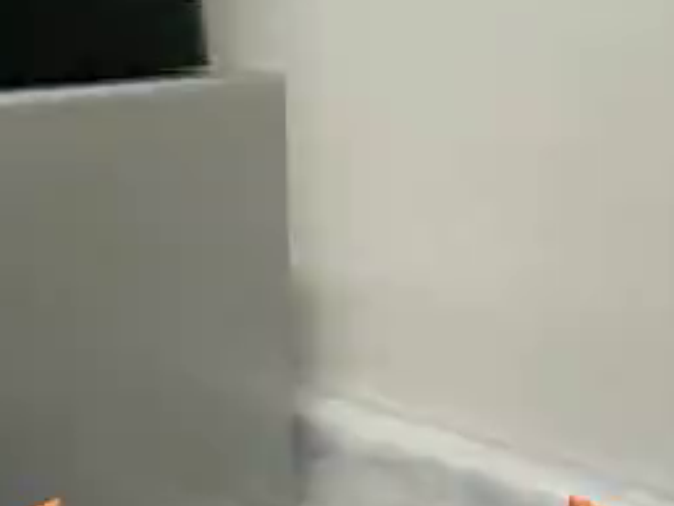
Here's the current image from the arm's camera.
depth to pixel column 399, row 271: 41.6 cm
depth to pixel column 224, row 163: 31.2 cm
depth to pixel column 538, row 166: 36.1 cm
